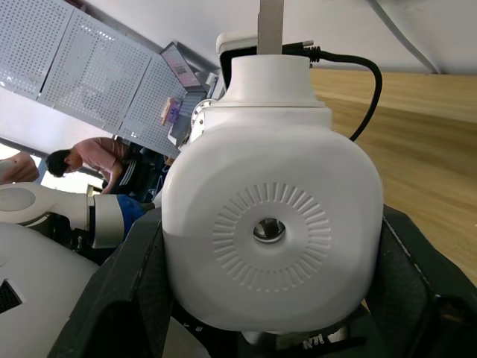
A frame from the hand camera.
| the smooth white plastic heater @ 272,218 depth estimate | 3.0 inches |
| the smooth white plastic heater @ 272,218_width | 2.1 inches |
